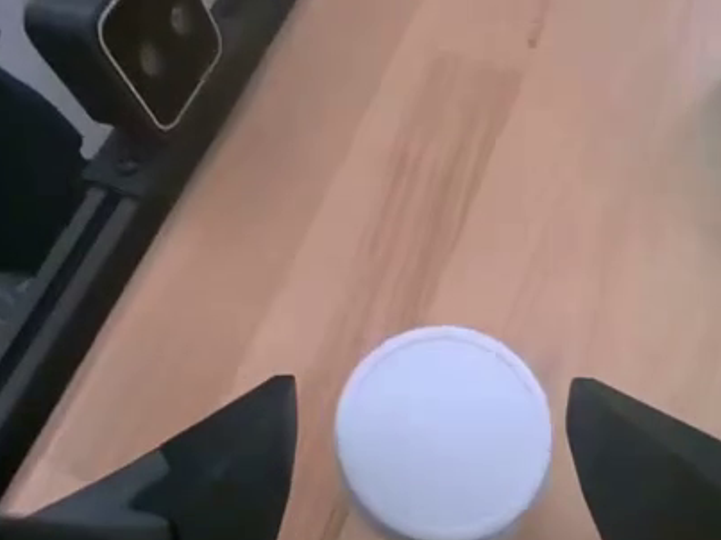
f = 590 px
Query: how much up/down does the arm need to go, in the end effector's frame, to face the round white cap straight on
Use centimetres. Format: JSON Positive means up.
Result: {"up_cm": 0.9}
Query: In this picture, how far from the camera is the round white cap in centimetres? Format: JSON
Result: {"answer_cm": 9.4}
